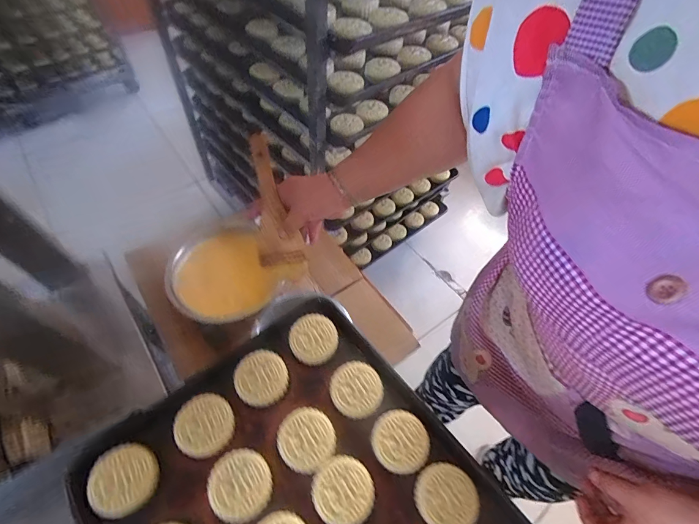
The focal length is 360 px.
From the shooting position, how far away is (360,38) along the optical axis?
596 millimetres

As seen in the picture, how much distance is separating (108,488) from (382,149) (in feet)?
1.757

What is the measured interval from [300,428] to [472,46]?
0.457 m

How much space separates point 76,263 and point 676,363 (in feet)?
2.609

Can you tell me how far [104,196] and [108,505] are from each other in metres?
1.965

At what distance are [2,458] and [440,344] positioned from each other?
1.177 m

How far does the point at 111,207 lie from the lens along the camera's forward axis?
203.0 cm

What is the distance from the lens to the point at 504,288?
1.736ft

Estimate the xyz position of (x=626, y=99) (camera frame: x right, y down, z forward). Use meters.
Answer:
(0.145, -0.085, 0.187)

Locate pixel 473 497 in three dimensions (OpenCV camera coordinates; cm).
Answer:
(15.0, 28.5, 42.9)

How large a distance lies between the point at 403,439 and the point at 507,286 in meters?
0.254

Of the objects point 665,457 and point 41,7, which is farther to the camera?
point 41,7

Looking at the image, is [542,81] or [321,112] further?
[321,112]

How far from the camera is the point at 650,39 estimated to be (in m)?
0.173

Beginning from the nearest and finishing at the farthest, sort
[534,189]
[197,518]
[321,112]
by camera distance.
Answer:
[534,189] → [197,518] → [321,112]

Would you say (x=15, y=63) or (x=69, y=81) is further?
(x=69, y=81)

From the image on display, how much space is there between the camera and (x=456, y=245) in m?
1.785

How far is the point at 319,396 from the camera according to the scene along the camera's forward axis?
0.521 metres

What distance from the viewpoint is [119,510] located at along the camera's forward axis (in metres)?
0.413

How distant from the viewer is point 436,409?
0.983 metres

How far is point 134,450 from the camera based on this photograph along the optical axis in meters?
0.446

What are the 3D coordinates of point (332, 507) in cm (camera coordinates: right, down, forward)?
(-2.0, 29.0, 41.9)

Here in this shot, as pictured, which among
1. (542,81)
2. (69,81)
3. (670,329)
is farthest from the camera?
(69,81)
